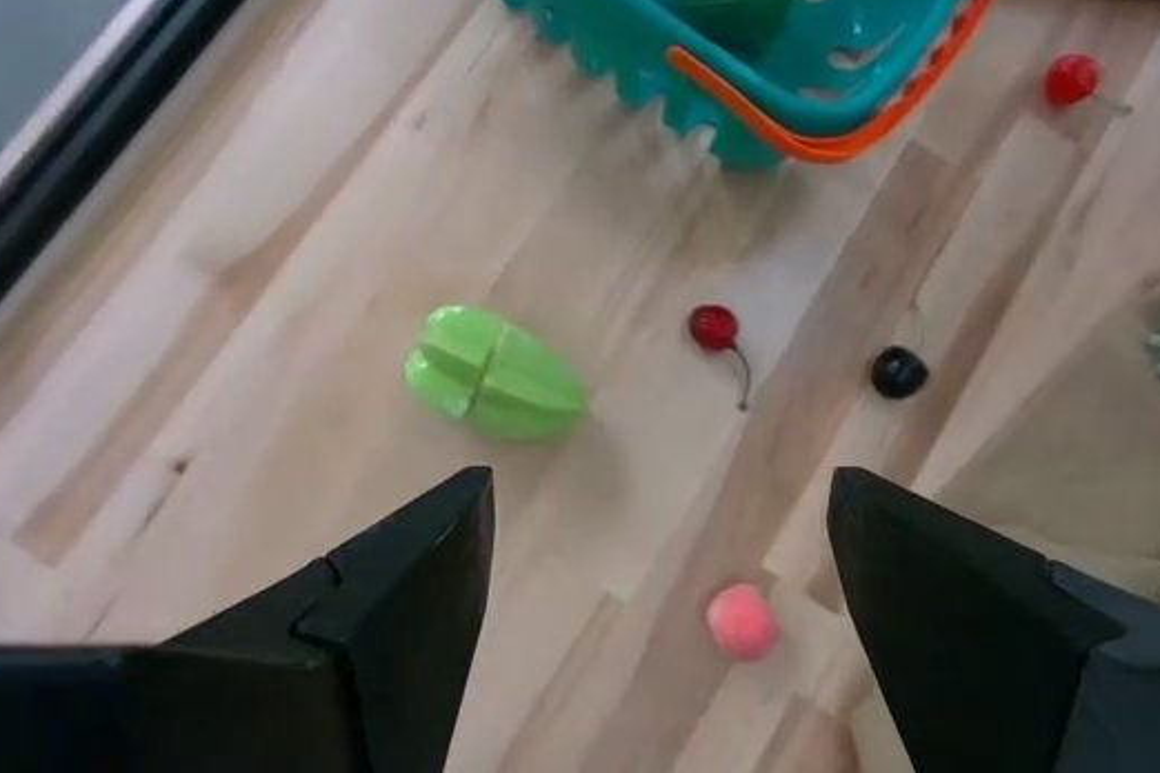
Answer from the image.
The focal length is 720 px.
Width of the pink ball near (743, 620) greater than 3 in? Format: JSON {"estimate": false}
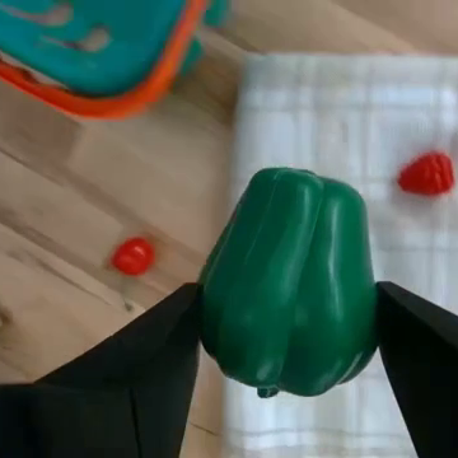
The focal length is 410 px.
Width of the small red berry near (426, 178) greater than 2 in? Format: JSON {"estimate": false}
